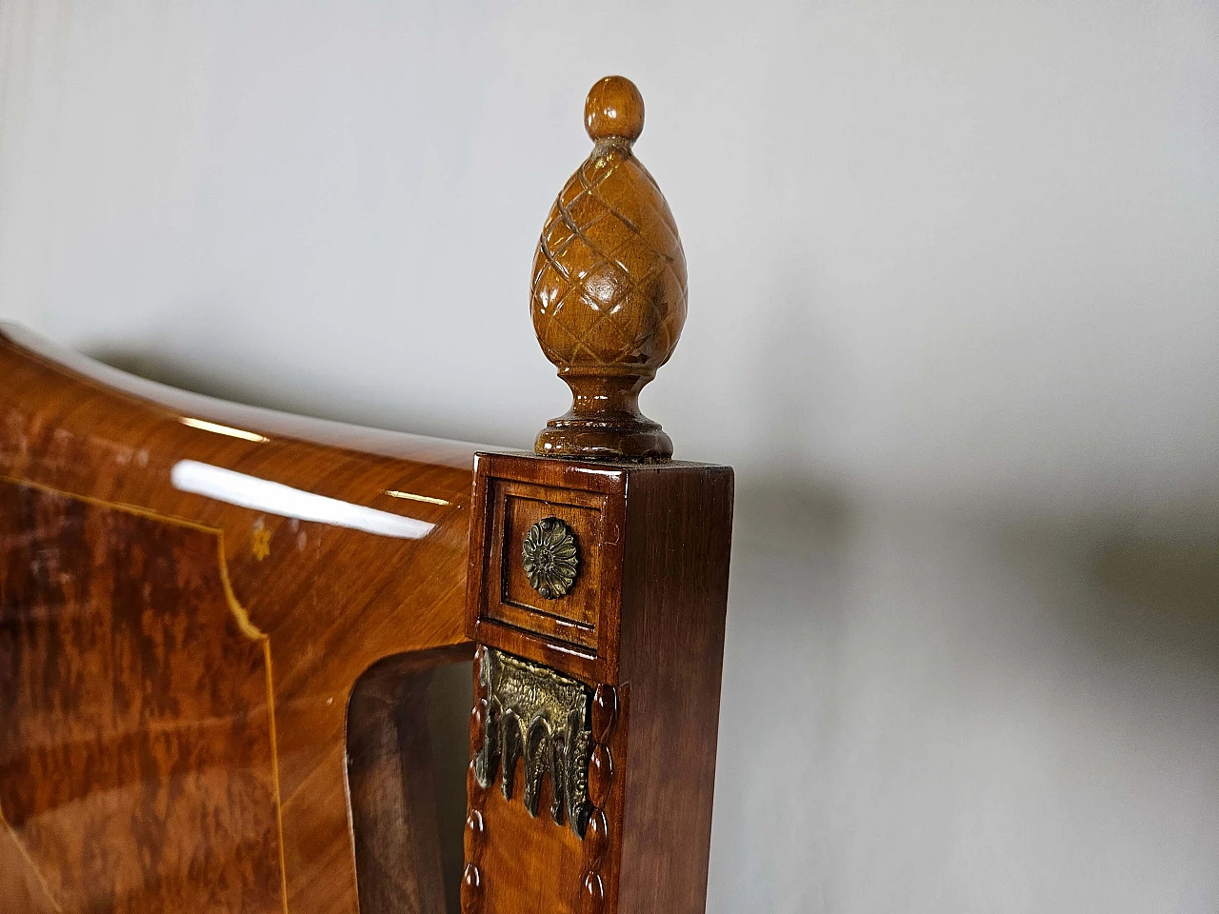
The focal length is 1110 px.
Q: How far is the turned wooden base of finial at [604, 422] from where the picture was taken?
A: Roughly 15.0 inches.
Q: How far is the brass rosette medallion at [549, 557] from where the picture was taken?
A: Roughly 14.1 inches.
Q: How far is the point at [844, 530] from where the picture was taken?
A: Roughly 19.9 inches.
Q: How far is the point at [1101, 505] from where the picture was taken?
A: Roughly 17.2 inches.
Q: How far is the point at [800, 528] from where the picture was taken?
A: Roughly 20.4 inches.
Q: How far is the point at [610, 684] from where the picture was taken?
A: Roughly 13.6 inches.
